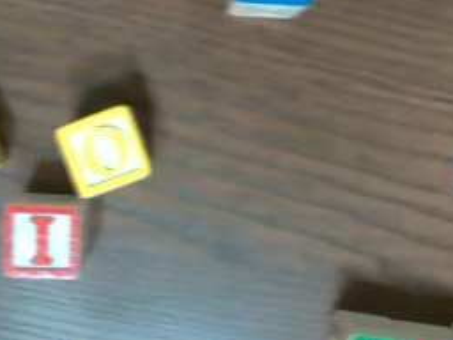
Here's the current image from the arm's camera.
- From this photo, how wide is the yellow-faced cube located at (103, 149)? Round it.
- Around 3 cm
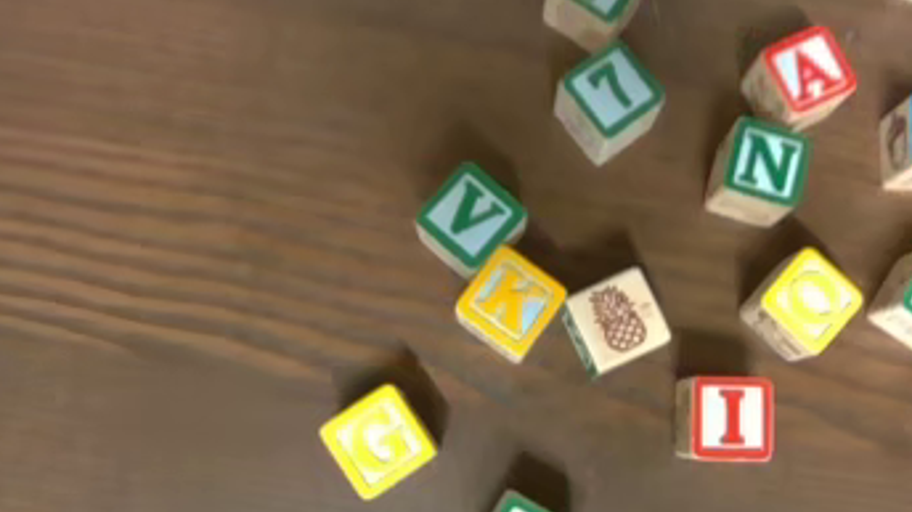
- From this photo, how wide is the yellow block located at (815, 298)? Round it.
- Around 3 cm
